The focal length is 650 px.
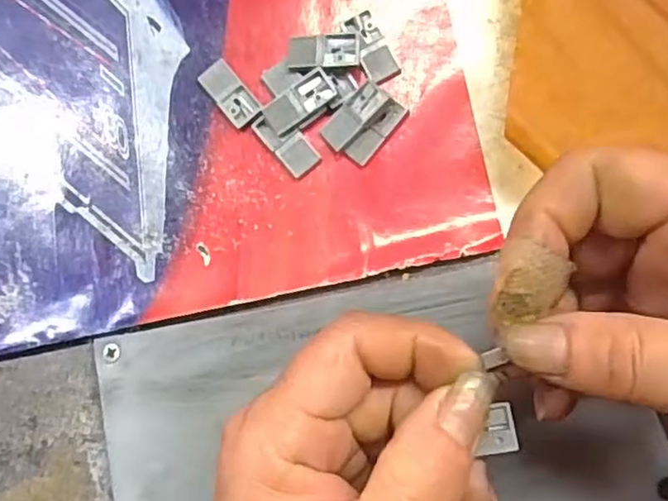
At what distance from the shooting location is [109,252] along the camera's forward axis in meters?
0.259

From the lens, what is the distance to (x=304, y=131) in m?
0.253

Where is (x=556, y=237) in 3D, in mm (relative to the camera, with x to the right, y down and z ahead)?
(56, -3, 167)

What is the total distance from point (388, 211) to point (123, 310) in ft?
0.362

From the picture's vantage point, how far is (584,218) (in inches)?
6.70

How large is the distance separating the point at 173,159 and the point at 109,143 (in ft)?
0.093

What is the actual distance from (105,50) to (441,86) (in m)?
0.138

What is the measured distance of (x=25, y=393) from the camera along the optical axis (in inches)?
10.23

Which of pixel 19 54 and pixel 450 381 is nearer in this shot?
pixel 450 381

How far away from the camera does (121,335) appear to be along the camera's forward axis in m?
0.252

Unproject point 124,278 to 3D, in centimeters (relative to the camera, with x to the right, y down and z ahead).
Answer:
(-8.3, 1.1, 25.6)

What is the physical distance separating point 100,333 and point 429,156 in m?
0.145

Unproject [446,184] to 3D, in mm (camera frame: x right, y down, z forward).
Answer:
(43, -25, 249)

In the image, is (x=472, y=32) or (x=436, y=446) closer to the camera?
(x=436, y=446)

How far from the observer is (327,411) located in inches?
6.77

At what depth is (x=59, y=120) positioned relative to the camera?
0.268 metres

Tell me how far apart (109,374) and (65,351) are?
0.090 ft

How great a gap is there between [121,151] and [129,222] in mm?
30

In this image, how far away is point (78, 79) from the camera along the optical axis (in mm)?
269

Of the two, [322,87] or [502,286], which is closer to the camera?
[502,286]

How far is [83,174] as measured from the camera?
10.39 inches
